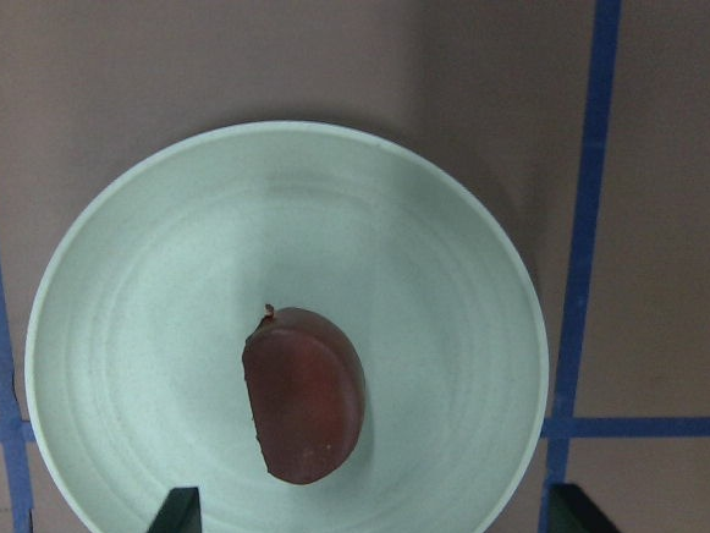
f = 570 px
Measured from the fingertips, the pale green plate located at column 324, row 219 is 11.0 cm away.
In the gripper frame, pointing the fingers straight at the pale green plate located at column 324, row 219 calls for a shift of 1.3 cm to the left and 8.1 cm up.
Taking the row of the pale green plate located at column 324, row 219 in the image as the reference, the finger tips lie below it.
